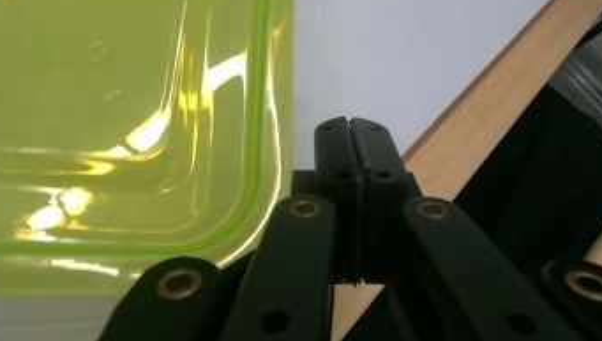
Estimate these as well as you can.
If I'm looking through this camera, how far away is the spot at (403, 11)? 0.174 m
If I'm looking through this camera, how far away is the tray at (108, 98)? 0.128 m
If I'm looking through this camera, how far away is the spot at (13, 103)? 0.114 m
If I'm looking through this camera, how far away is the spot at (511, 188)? 0.276 m
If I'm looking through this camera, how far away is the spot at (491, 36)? 0.186 m
